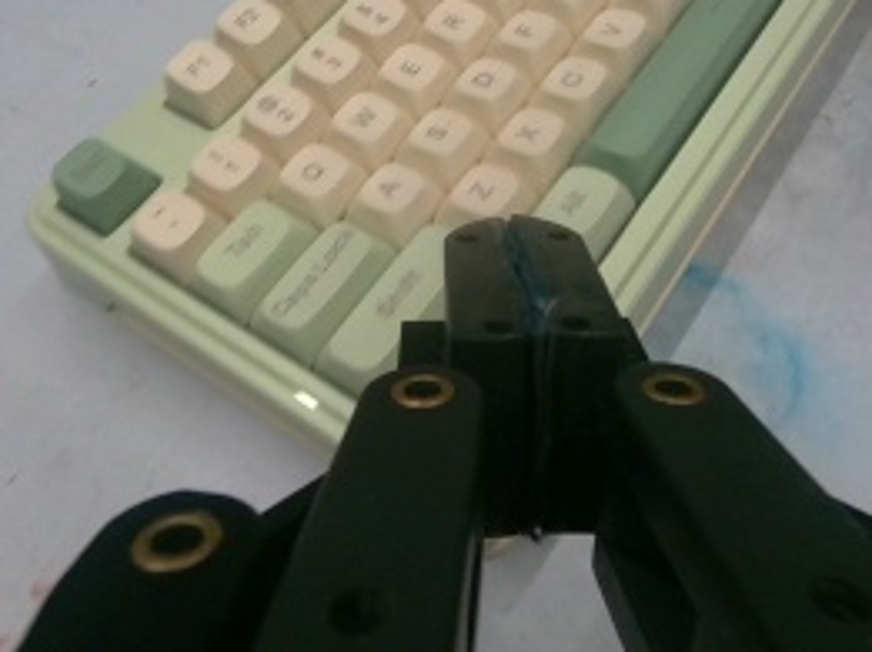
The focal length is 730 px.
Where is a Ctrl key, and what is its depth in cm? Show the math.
Position in the image: (105, 185)
Edges: (77, 219), (120, 155)
Span in pixels = √((120 − 77)² + (219 − 155)²) = 77 px
Physical span ≈ 1.8 cm
Distance = focal length × physical span ÷ span in pixels = 730 × 1.8 ÷ 77 = 17.1 cm
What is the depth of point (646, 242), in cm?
15.5
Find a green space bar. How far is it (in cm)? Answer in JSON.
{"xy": [643, 132], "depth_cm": 16.0}
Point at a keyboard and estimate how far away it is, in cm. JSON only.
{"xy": [456, 75], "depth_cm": 18.1}
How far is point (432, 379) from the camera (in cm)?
8.0
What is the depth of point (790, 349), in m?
0.160
